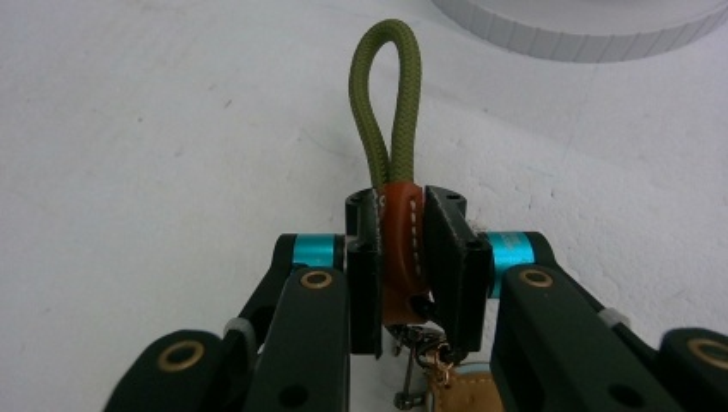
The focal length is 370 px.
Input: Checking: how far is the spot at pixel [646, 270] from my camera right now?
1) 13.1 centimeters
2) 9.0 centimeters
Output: 1) 13.1 centimeters
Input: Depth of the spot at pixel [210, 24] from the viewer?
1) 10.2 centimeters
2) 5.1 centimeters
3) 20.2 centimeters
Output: 3) 20.2 centimeters
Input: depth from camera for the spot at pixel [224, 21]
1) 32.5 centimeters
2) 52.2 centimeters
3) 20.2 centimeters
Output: 3) 20.2 centimeters
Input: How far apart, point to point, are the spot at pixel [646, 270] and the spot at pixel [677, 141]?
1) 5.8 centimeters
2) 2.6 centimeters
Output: 1) 5.8 centimeters
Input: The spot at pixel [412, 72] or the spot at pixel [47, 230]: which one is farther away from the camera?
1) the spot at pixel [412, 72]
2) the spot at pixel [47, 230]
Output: 2) the spot at pixel [47, 230]
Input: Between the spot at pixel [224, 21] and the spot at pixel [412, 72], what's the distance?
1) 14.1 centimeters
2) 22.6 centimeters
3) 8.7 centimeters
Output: 1) 14.1 centimeters
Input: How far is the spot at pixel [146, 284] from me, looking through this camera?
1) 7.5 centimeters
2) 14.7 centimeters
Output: 2) 14.7 centimeters
